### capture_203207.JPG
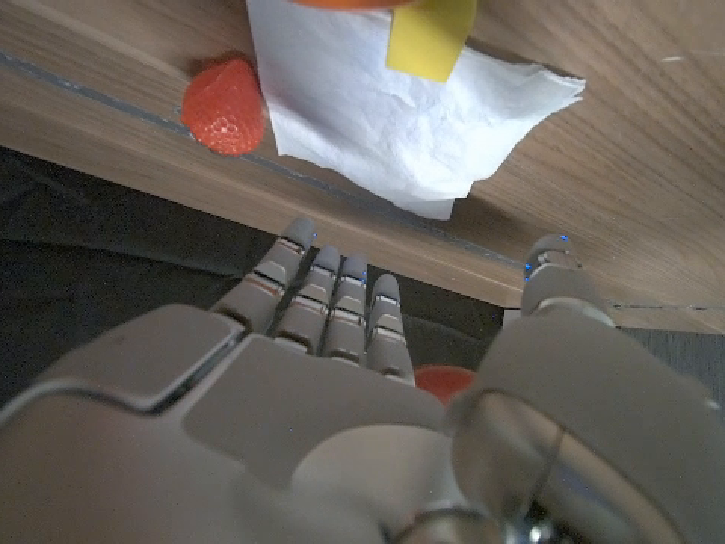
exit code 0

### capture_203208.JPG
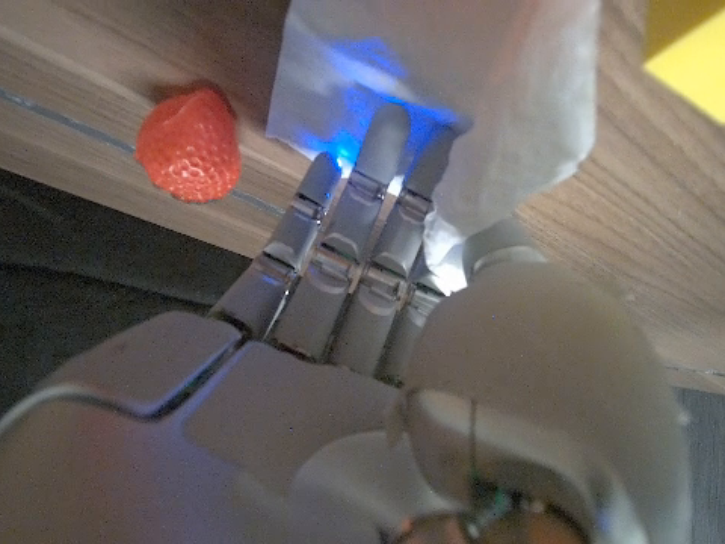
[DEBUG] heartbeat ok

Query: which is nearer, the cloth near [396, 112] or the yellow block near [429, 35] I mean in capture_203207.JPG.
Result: The yellow block
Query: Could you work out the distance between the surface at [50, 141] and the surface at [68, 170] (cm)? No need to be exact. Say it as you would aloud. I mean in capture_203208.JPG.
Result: Four centimetres
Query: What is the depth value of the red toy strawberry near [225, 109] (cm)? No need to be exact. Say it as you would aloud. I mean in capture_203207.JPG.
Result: Eighteen centimetres
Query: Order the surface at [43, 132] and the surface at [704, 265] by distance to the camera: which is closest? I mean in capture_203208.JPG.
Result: The surface at [704, 265]
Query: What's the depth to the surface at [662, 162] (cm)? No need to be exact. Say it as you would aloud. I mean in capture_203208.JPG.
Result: Nine centimetres
